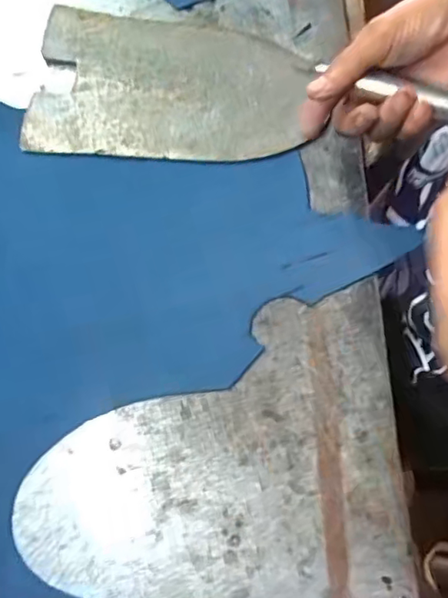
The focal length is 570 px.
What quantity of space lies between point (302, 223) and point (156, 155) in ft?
0.458

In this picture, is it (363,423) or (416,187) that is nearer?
(363,423)

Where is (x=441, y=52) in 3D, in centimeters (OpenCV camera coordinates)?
(15.0, -17.0, 39.2)

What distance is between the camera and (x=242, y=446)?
0.434m

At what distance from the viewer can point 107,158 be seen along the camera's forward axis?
0.495 metres

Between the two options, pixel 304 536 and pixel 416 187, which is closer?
pixel 304 536

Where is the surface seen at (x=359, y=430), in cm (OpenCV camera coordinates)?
(10.4, 10.0, 43.8)

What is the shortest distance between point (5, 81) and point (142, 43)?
12.9 cm

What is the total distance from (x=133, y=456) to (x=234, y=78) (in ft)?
1.107

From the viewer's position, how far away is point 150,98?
50.9 centimetres

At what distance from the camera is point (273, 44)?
0.528 m

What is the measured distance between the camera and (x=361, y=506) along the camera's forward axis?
42.0 centimetres

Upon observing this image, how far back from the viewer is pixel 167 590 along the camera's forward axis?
0.405 meters

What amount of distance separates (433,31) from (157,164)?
0.235m

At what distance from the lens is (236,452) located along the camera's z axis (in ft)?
1.421

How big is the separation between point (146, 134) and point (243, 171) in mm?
91

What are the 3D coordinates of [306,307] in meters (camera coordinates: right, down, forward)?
(0.068, 0.006, 0.465)

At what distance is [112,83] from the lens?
20.14 inches

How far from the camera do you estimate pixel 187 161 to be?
0.494 meters

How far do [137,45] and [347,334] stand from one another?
324 mm
